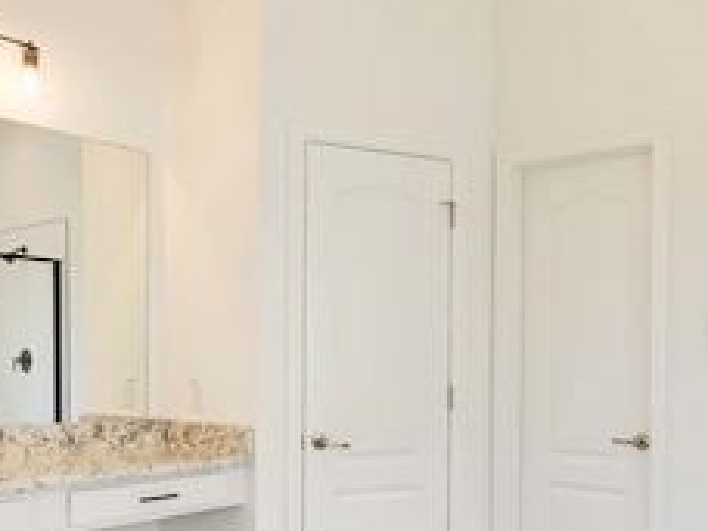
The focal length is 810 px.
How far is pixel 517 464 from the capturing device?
3.28 metres

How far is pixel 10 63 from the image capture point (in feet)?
10.0

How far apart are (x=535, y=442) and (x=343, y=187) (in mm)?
1287

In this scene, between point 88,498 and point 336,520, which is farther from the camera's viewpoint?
point 336,520

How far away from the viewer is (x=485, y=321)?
335 cm

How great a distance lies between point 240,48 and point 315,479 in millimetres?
1594

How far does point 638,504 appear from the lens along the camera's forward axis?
292cm

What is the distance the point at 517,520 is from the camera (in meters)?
3.25

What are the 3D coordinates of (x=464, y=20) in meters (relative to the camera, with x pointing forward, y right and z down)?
(3.48, 0.48, -0.98)

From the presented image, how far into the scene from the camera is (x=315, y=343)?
305cm

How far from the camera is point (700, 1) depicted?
2.96 meters

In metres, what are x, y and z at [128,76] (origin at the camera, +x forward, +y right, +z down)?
(3.37, -0.83, -0.70)

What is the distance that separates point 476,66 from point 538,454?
1.63 meters

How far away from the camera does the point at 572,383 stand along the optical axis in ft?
10.4

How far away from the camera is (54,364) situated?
3.07 meters

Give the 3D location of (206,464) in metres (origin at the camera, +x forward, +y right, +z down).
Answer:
(2.80, -0.49, 0.69)

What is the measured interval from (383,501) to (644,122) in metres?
1.75

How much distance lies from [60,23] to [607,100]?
2023mm

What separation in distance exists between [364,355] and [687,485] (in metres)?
1.29

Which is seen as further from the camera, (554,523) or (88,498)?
(554,523)

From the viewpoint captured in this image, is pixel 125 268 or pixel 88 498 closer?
pixel 88 498
